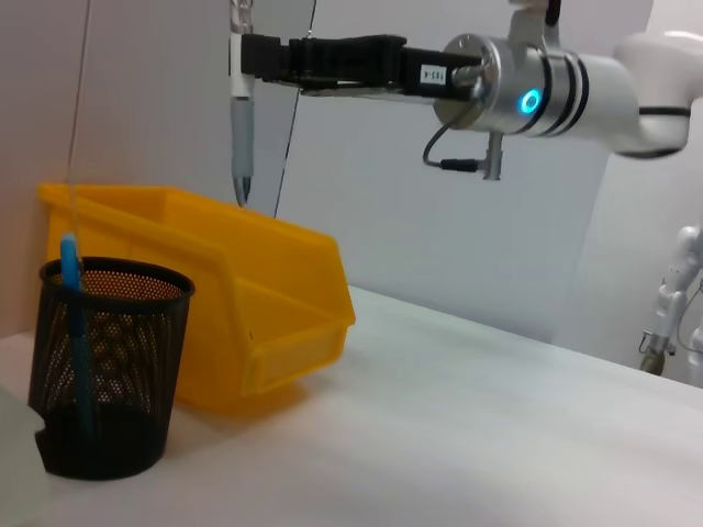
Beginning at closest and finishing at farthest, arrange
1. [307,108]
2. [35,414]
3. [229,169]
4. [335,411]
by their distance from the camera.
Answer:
[35,414]
[335,411]
[229,169]
[307,108]

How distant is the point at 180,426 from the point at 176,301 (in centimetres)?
11.8

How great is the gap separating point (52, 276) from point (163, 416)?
3.97 inches

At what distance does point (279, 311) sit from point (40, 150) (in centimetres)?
21.8

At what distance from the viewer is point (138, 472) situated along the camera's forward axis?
0.378m

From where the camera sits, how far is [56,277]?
0.380 metres

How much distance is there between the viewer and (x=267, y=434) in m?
0.454

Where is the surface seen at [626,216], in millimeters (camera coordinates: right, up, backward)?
(975, 171, -2326)

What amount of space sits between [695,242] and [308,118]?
5.509 feet

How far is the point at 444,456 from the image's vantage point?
476mm

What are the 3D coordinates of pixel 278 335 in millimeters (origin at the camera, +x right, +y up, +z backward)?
(-54, -58, -554)

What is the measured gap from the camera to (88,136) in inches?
21.26

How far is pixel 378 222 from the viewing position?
87.4 centimetres

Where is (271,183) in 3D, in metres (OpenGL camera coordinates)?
(-0.094, 0.107, -0.868)

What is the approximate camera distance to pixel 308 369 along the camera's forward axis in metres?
0.496

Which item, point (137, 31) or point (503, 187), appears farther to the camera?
point (503, 187)

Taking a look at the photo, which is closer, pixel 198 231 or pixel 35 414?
pixel 35 414

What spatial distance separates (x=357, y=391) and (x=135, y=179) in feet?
0.907

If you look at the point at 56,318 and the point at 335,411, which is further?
the point at 335,411

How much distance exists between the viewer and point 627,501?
1.531 feet

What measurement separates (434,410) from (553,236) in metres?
0.357

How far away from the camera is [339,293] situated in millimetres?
536

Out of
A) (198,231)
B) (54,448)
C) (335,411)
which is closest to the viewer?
(54,448)
